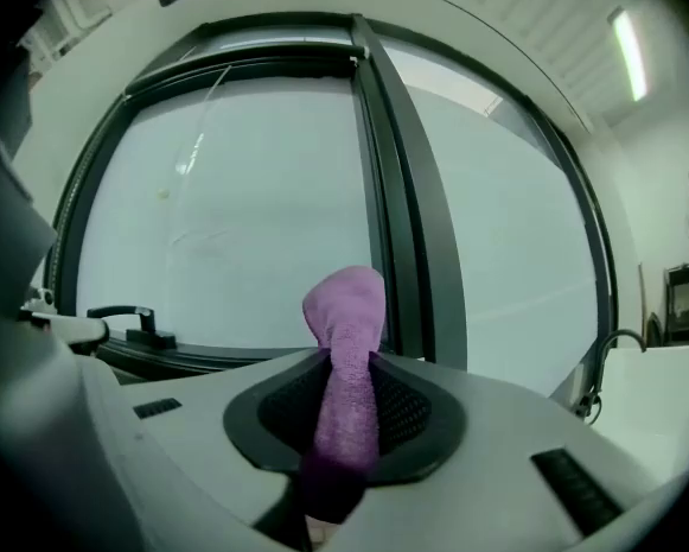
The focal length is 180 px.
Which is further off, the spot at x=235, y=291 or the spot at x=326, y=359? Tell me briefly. The spot at x=235, y=291 is farther.
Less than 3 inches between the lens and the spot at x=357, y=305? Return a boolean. False
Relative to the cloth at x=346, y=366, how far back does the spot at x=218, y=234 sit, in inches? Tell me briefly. 7.8 inches farther.
